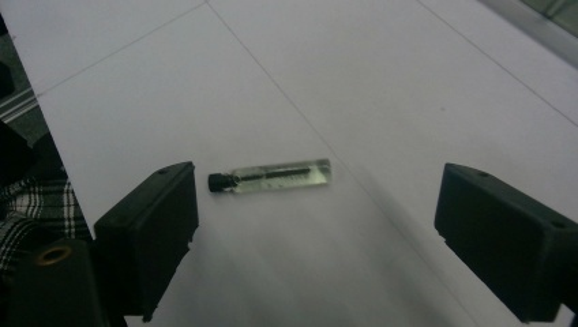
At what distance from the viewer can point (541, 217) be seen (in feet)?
0.199

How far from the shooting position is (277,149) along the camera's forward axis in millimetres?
137

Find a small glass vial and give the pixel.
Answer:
[277, 176]

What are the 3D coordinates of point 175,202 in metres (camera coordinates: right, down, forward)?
(-0.031, 0.011, 0.081)

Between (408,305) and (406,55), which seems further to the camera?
(406,55)

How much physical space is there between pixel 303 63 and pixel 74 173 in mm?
124

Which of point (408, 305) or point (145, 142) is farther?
point (145, 142)

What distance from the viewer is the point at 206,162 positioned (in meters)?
0.137

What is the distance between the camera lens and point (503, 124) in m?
0.132

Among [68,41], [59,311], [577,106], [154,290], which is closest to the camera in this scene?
[59,311]

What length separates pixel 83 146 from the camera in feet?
0.477

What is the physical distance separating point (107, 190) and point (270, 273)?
8.5cm

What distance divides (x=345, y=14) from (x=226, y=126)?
3.57 inches

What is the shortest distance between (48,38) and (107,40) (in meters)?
0.037

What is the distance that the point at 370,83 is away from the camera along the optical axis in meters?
0.146

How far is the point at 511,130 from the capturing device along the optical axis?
13.1 centimetres

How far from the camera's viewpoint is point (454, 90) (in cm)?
14.0

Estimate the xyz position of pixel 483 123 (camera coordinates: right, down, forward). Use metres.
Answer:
(0.088, -0.018, 0.133)
